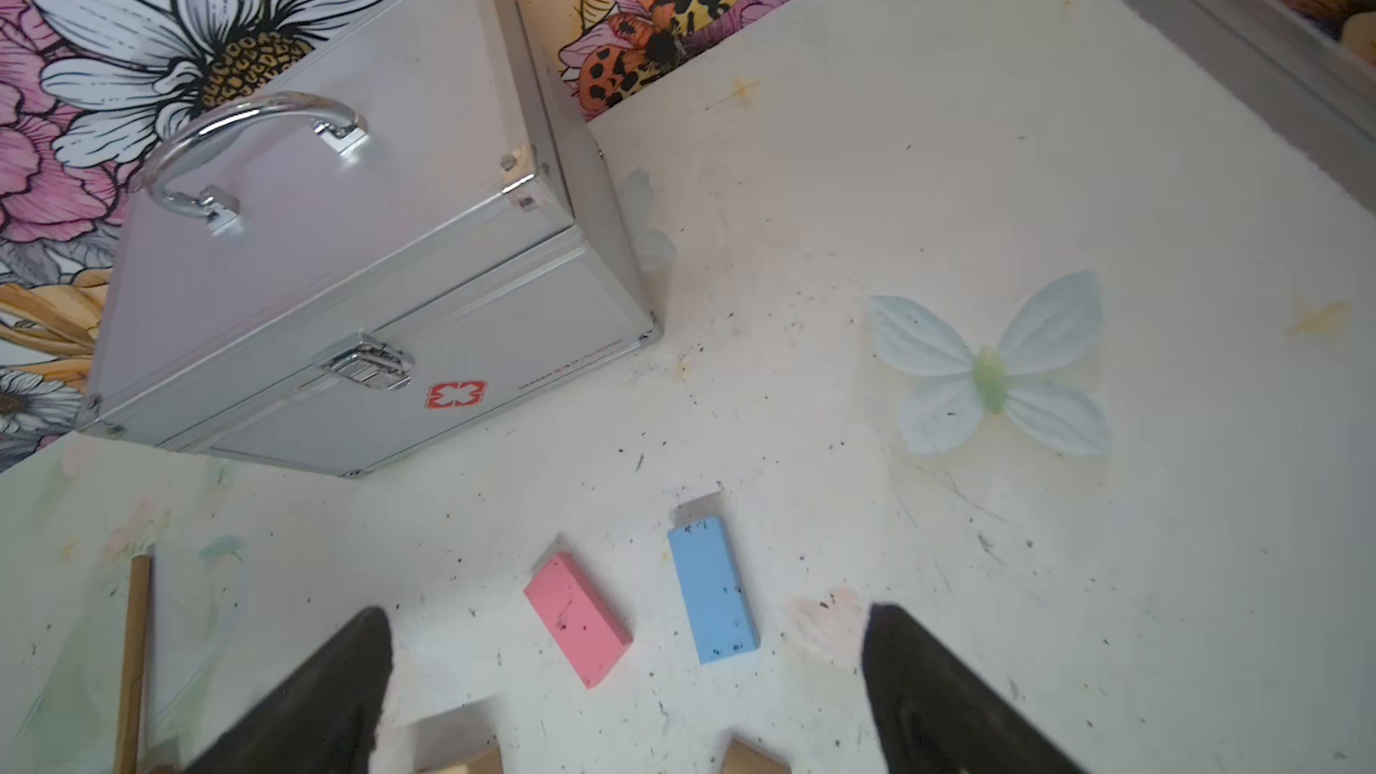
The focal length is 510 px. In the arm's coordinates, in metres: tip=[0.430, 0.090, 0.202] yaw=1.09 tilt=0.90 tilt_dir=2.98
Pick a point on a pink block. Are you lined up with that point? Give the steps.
Pink block: pixel (590, 635)
Spot straight below the gripper: (764, 586)
Error right in the picture ≈ -0.089 m
Error up in the picture ≈ -0.022 m
Picture right, in the arm's axes = (cos(yaw), sin(yaw)) = (cos(1.09), sin(1.09)) = (0.462, 0.887)
Picture up, in the arm's axes = (-sin(yaw), cos(yaw)) = (-0.887, 0.462)
Move = error right × picture right + error up × picture up = -0.089 × (0.462, 0.887) + (-0.022) × (-0.887, 0.462) = (-0.022, -0.089) m
New position = tip + move = (0.430, 0.090) + (-0.022, -0.089) = (0.408, 0.001) m
Length of the move = √((-0.022)² + (-0.089)²) = 0.092 m
Lined up (within 0.02 m)? 0.092 ≥ 0.02, so no
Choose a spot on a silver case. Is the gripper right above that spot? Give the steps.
Silver case: pixel (437, 255)
Spot straight below the gripper: (764, 586)
Error right in the picture ≈ -0.099 m
Error up in the picture ≈ 0.120 m
Picture right, in the arm's axes = (cos(yaw), sin(yaw)) = (cos(1.09), sin(1.09)) = (0.462, 0.887)
Picture up, in the arm's axes = (-sin(yaw), cos(yaw)) = (-0.887, 0.462)
Move = error right × picture right + error up × picture up = -0.099 × (0.462, 0.887) + 0.120 × (-0.887, 0.462) = (-0.152, -0.032) m
New position = tip + move = (0.430, 0.090) + (-0.152, -0.032) = (0.278, 0.058) m
Length of the move = √((-0.152)² + (-0.032)²) = 0.155 m
Lined up (within 0.02 m)? 0.155 ≥ 0.02, so no
